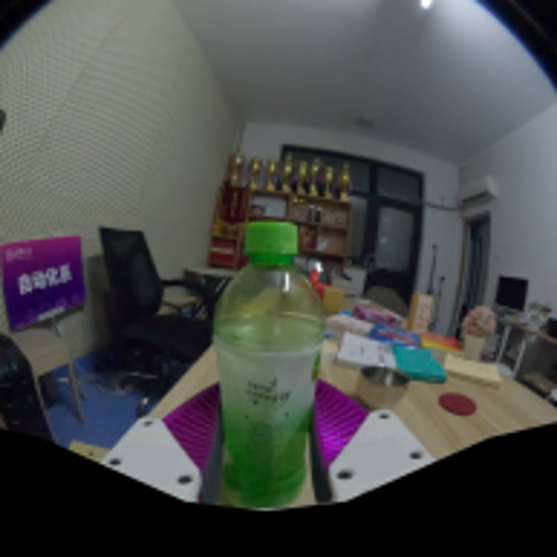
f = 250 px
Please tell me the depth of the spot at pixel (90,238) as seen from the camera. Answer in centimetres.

I'd say 119.4 centimetres.

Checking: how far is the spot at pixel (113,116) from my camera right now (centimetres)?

104.3 centimetres from the camera.

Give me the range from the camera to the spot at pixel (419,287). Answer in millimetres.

I'd estimate 3481 millimetres.

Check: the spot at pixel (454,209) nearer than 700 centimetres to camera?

Yes.

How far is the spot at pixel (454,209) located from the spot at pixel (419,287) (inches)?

Somewhere around 60.8 inches.

